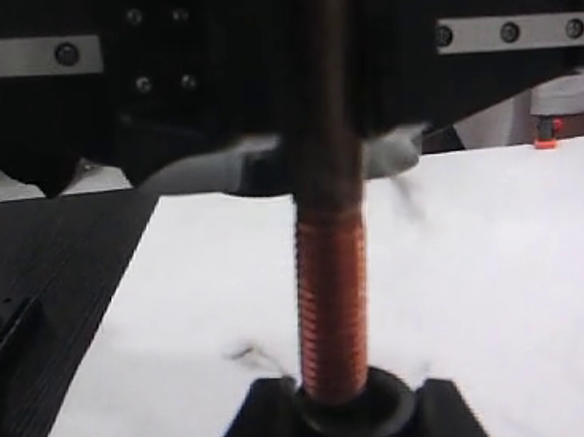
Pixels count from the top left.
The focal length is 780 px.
1. Work out how far the point at (x=522, y=262) is from the point at (x=322, y=21). Report lengths in cm. A rough figure will do. Just the number.
40
2. Please tell me the depth of the point at (x=522, y=262) as seen from the camera. Report lengths in cm. A rough figure will do. Just the number.
46
3. What's the z-distance of the point at (x=420, y=7) from the camera? Report lengths in cm. A rough figure will do. Just the number.
9
4. Who's farther from the camera here, the point at (x=85, y=262) or the point at (x=77, y=73)?
point at (x=85, y=262)
5. Which one is more in the foreground, the point at (x=15, y=353) or the point at (x=322, y=21)?
point at (x=322, y=21)
6. What's the camera's distance to the point at (x=110, y=72)? Report lengths in cm. A rough figure will do. Just the number.
15
